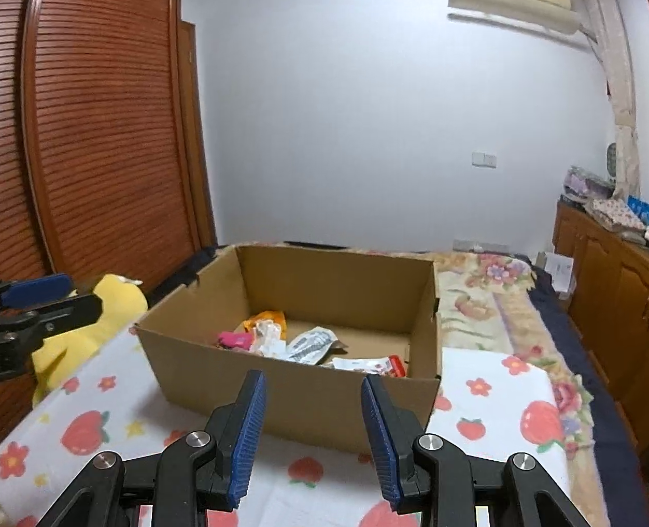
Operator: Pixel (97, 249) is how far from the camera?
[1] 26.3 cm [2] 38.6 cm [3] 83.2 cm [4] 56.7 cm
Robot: 3
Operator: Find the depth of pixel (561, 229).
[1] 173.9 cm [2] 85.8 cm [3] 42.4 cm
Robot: 1
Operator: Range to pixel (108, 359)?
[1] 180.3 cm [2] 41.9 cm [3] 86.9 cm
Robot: 2
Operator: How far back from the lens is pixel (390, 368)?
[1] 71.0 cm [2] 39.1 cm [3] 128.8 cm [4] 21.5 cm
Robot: 2
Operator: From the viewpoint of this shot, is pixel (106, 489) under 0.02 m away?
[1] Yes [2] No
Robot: 2
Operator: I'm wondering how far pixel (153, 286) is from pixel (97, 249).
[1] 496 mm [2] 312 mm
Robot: 2
